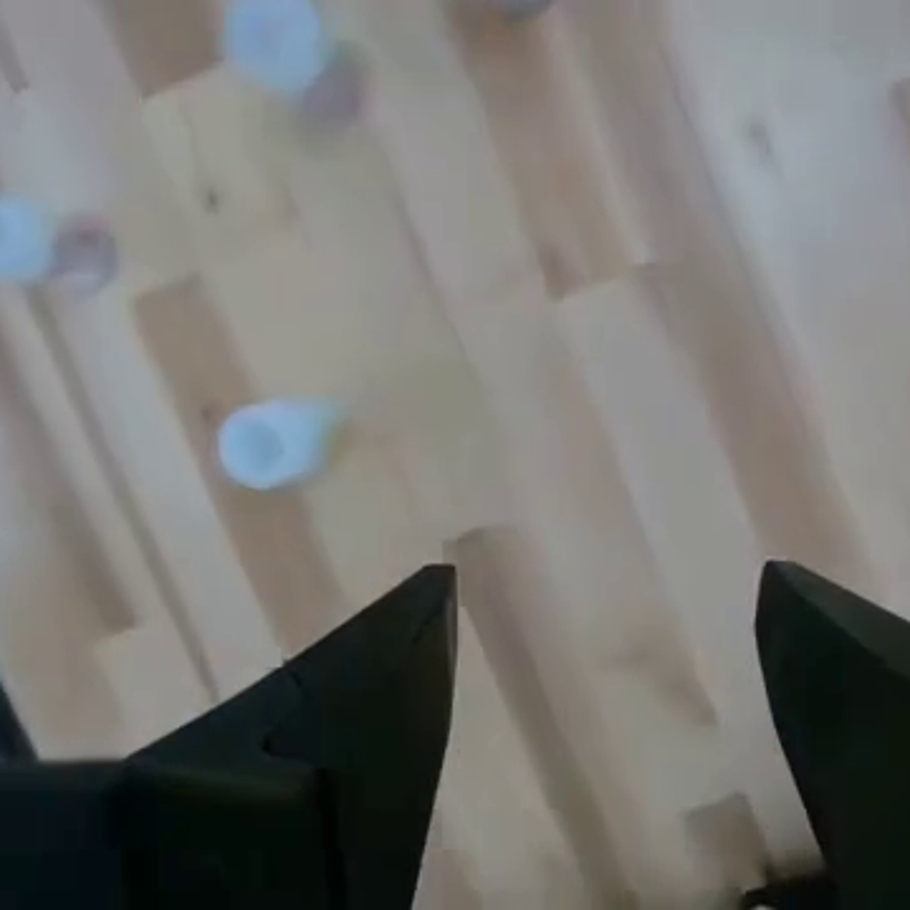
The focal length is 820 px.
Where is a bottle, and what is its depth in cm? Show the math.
Pixel: (8, 243)
Edges: (24, 285), (36, 205)
Size in pixels = √((36 - 24)² + (285 - 205)²) = 81 px
Physical size ≈ 3.2 cm
Depth = focal length × physical size / size in pixels = 820 × 3.2 / 81 = 32.4 cm
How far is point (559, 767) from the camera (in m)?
0.382
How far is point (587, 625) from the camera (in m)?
0.371
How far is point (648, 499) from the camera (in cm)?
36.0
